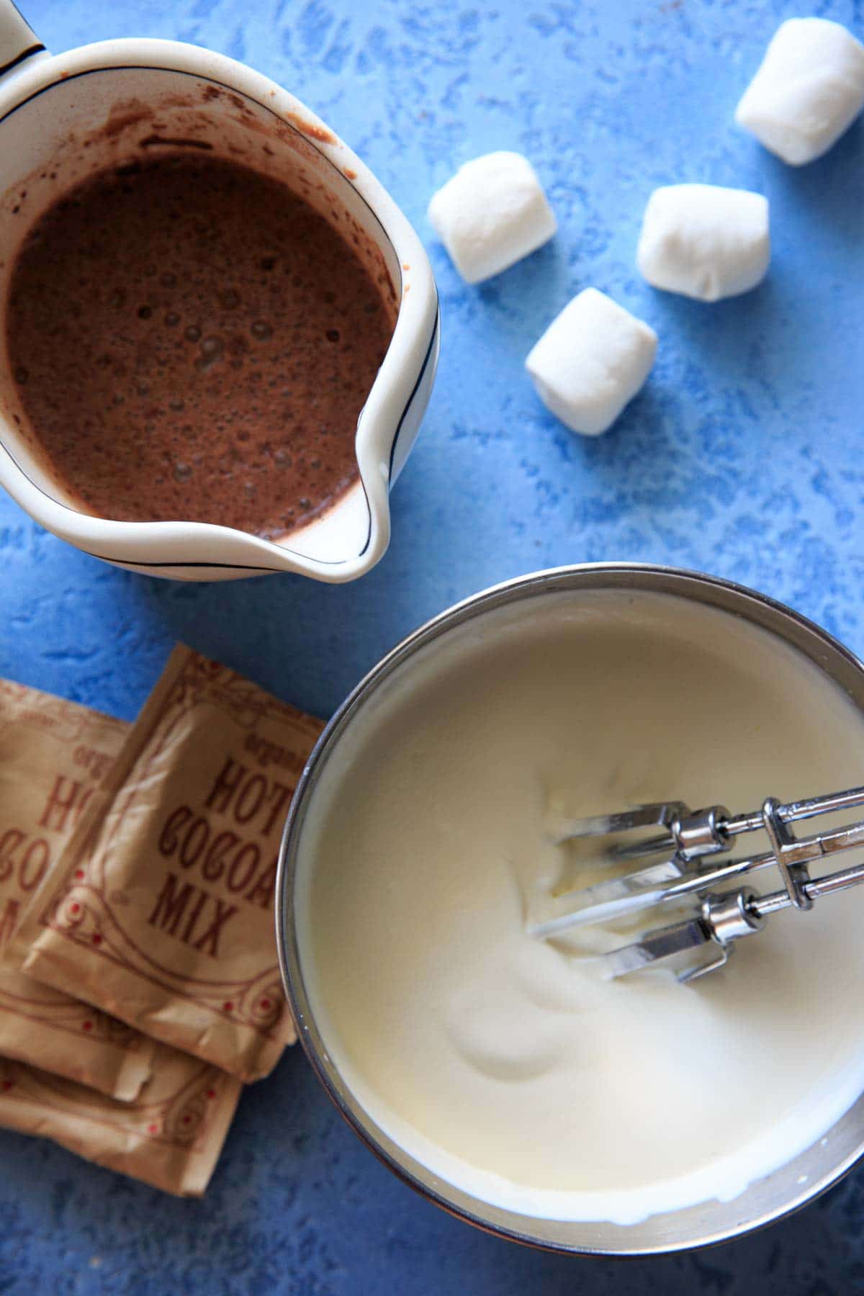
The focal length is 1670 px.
(1) Could a parallel gripper set to 1 centimetre close around the white marshmallow at pixel column 591, row 362? Answer in JSON.
Solution: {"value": false}
(2) From the camera, how far is the brown paper cocoa packet at pixel column 183, row 871? Report lengths in centimetres. Answer in JSON.
Solution: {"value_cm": 43.1}
(3) I'd like to know the distance between the white marshmallow at pixel column 591, row 362 and the brown paper cocoa packet at pixel column 183, row 871. Report lengths in centimetres. Answer in JSON.
Solution: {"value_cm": 16.7}
(4) Estimate the distance between the camera and the white marshmallow at pixel column 591, row 362. Report lengths in centimetres. Answer in JSON.
Solution: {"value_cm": 41.9}
